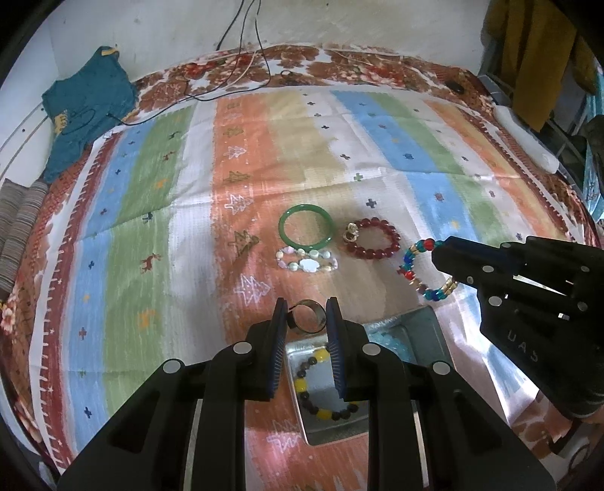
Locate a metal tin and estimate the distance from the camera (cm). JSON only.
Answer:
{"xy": [425, 325], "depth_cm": 19.6}

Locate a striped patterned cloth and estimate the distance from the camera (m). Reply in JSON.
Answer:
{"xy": [227, 170], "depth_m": 0.358}

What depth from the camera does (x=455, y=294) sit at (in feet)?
0.85

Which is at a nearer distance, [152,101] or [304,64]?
[152,101]

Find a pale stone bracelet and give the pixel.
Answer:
(308,261)

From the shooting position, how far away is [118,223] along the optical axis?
0.29 meters

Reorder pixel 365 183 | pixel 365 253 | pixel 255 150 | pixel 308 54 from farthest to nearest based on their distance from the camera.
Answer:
pixel 308 54, pixel 255 150, pixel 365 183, pixel 365 253

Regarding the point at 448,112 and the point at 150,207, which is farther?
the point at 448,112

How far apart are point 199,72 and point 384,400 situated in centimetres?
95.1

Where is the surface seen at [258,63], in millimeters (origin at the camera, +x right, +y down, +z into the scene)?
(-171, -657, 614)

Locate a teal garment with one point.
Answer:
[87,110]

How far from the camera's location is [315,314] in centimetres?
12.2

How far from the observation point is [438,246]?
0.456 feet

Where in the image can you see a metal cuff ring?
(307, 321)

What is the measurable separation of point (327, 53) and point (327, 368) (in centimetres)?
97.2

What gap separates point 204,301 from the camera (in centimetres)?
24.2

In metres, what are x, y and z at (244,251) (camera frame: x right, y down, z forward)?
(-0.077, 0.003, 0.282)

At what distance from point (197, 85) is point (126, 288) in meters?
0.67

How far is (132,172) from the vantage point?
355 millimetres

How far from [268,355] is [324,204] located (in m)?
0.28

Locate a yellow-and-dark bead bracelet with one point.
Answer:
(321,393)

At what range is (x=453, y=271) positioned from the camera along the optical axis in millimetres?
123

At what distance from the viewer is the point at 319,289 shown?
0.27m
